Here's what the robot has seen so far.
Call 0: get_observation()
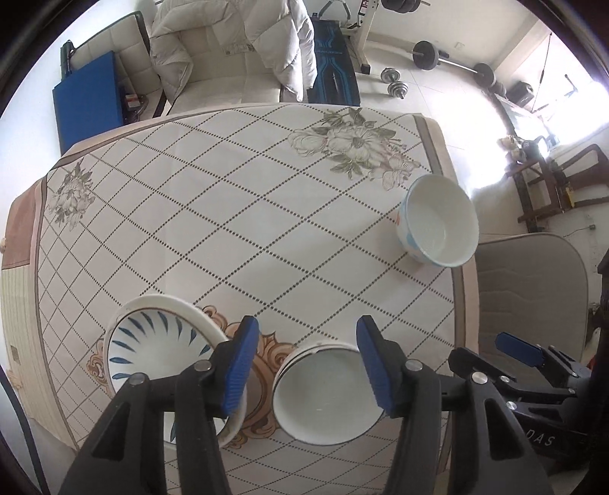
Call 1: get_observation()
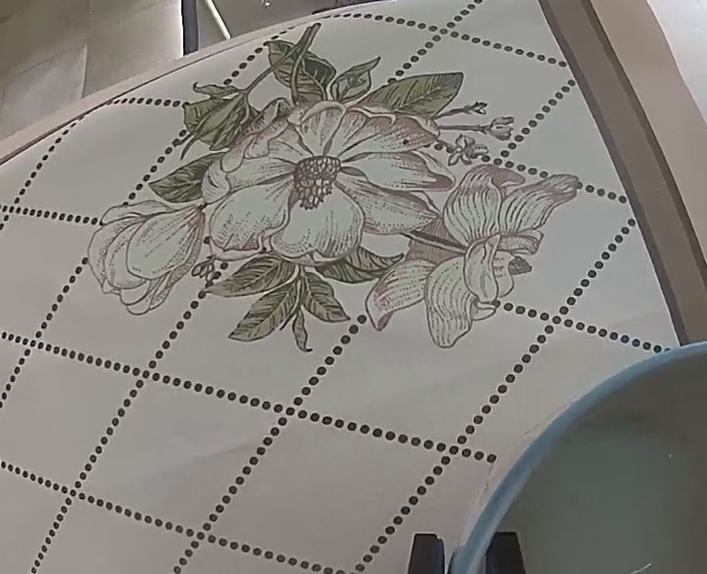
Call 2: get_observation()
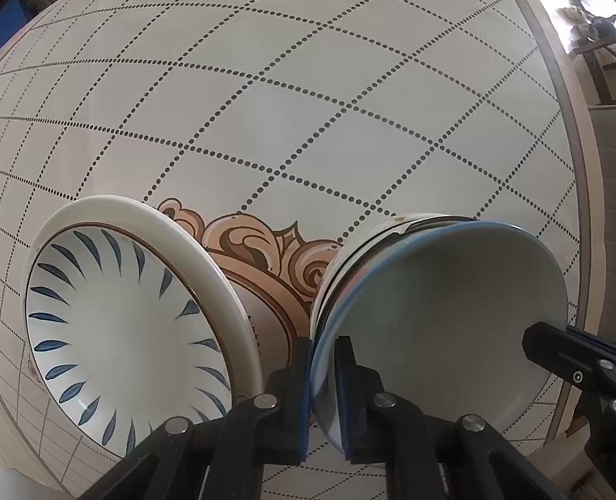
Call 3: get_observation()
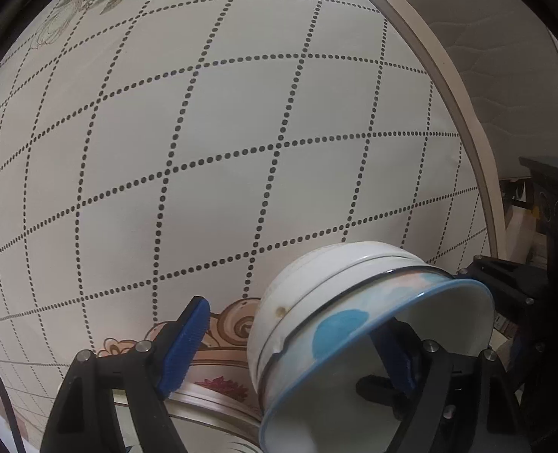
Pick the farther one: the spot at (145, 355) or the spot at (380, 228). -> spot at (380, 228)
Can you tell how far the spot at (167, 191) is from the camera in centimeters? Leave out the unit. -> 10.6
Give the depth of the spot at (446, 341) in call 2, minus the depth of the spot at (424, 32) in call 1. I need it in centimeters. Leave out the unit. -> -9.1
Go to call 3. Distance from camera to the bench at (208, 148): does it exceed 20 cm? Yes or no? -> No.
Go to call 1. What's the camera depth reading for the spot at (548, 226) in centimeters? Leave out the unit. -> 21.0
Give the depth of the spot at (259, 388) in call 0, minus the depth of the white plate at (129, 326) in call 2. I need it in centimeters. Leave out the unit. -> 9.6
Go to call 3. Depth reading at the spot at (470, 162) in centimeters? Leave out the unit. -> 15.8
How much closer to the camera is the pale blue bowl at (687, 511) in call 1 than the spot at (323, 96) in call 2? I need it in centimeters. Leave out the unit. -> 4.1
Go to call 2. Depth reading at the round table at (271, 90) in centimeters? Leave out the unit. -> 16.2
